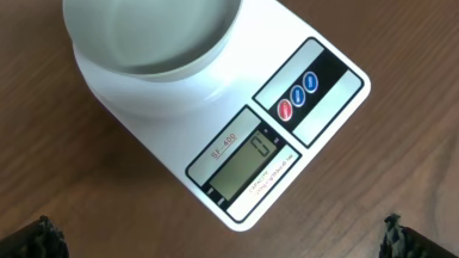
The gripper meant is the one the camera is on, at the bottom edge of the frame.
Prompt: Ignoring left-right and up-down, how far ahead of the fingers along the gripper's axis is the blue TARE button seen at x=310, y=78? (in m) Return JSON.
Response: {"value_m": 0.202}

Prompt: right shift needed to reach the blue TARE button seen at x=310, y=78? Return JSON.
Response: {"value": true}

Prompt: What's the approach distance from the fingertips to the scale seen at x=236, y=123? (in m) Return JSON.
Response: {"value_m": 0.181}

